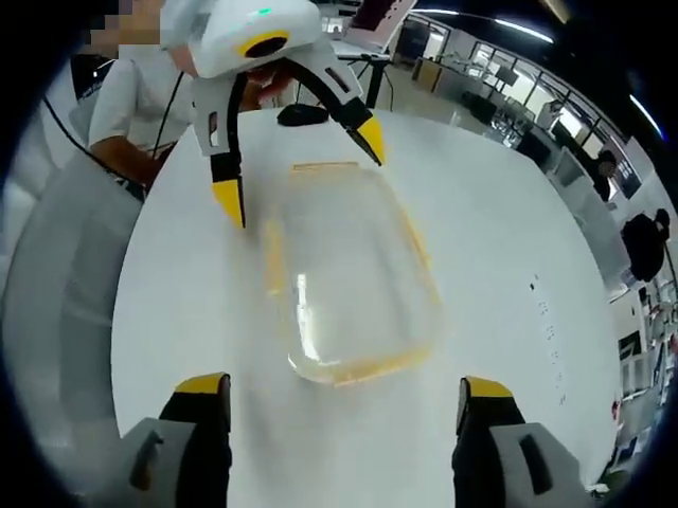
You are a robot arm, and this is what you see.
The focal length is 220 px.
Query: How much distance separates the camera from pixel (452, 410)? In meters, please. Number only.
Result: 0.173
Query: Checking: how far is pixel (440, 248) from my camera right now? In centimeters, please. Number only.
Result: 26.2
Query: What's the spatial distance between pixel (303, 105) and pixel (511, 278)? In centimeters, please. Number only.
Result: 48.1
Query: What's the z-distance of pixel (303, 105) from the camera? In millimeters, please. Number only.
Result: 351
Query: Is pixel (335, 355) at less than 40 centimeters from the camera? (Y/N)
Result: Y
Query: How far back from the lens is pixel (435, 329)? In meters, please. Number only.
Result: 0.213
